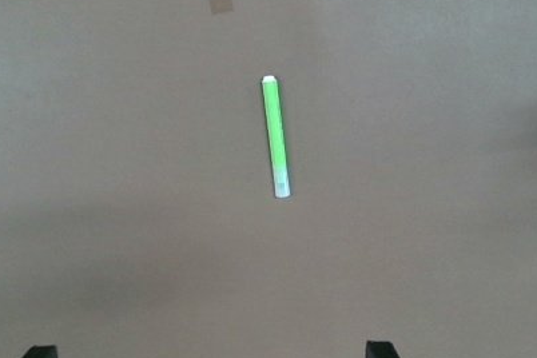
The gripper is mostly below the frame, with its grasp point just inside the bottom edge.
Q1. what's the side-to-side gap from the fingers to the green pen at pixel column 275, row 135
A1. It comes to 0.04 metres to the right.

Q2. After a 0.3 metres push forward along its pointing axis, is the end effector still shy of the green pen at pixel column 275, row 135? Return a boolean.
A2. true

